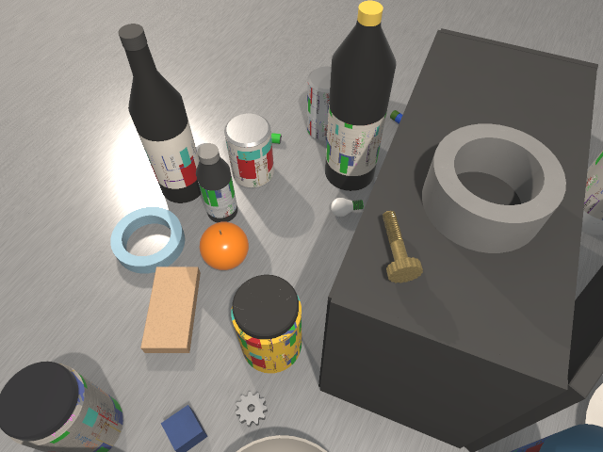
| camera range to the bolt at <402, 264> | 15in. |
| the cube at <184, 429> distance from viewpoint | 22in. |
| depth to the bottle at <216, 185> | 27in. |
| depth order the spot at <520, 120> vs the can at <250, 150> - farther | The can at <250, 150>. |
